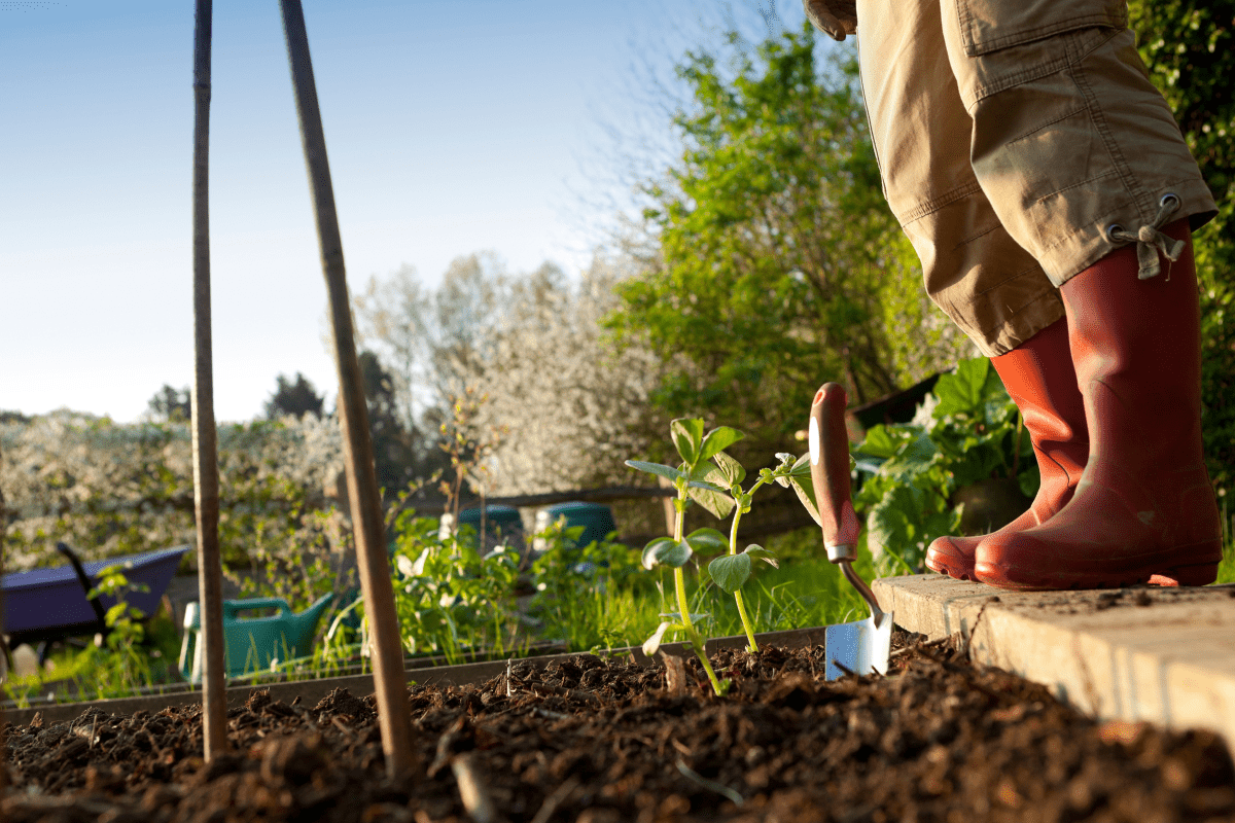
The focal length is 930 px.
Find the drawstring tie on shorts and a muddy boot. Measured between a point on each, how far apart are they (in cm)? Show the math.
Drawstring tie on shorts: at (1153, 240), depth ≈ 78.7 cm
Muddy boot: at (1128, 437), depth ≈ 80.8 cm
Offset across the image ≈ 16.8 cm
Depth offset = 80.8 - 78.7 = 2.1 cm
Total distance = √(offset across the image² + depth offset²) = √(16.8² + 2.1²) = 16.9 cm
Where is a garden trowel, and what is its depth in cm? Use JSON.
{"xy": [842, 540], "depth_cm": 80.8}
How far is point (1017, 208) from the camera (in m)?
0.860
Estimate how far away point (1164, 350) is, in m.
0.796
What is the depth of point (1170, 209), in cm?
78.7
